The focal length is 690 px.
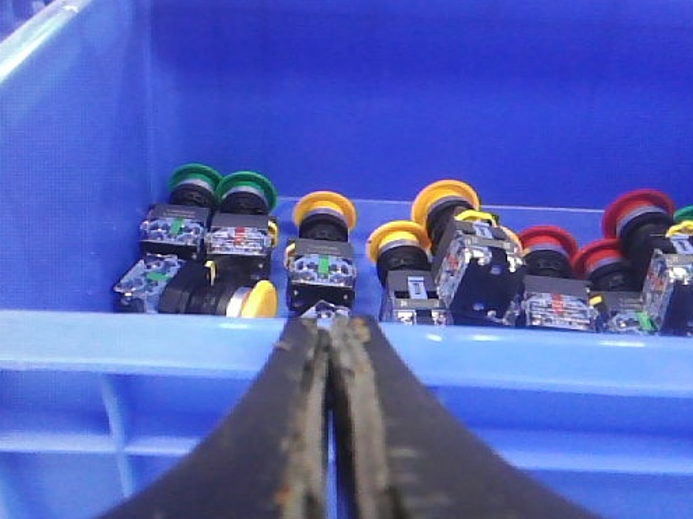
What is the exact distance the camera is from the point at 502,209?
18.15 inches

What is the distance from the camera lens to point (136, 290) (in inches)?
13.33

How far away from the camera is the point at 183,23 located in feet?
1.273

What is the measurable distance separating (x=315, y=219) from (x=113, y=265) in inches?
4.51

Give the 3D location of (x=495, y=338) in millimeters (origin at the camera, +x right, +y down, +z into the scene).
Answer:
(29, 15, 137)

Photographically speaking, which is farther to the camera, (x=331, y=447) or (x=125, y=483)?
(x=125, y=483)

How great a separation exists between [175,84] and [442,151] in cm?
17.2

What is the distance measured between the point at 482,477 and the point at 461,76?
0.370m

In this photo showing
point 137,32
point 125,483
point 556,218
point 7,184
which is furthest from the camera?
point 556,218

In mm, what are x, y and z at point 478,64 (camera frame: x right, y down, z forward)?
(79, -116, 406)

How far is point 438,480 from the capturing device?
0.225 ft

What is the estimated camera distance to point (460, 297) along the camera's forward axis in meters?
0.336

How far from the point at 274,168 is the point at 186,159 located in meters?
0.056

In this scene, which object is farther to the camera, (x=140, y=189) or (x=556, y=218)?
(x=556, y=218)

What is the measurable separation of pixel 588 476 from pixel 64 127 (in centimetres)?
22.9

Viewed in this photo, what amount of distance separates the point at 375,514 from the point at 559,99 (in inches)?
15.54

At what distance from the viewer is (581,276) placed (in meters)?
0.390

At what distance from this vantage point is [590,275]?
385 millimetres

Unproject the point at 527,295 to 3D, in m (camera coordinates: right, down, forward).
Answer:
(0.093, 0.018, 0.363)

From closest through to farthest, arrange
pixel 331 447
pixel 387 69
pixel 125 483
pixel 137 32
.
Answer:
1. pixel 331 447
2. pixel 125 483
3. pixel 137 32
4. pixel 387 69

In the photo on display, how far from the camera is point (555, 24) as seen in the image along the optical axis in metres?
0.394

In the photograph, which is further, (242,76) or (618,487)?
(242,76)

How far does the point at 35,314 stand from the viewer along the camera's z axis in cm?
13.3
